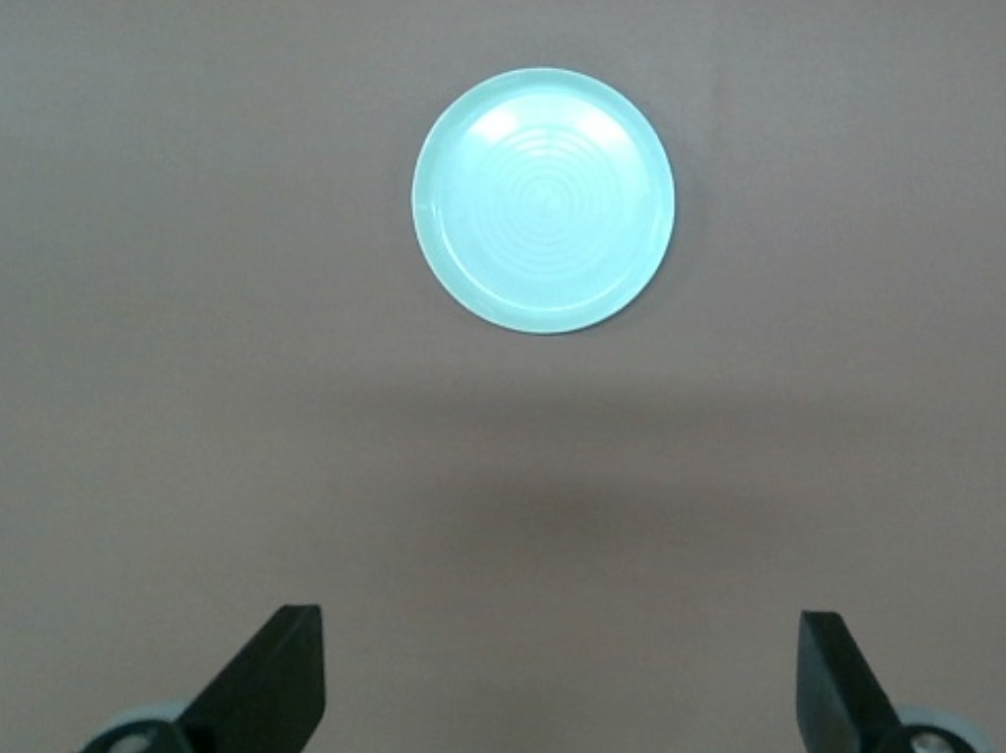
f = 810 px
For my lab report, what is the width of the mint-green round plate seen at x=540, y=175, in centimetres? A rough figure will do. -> 19
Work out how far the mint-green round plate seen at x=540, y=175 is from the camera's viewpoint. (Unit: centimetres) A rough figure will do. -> 58
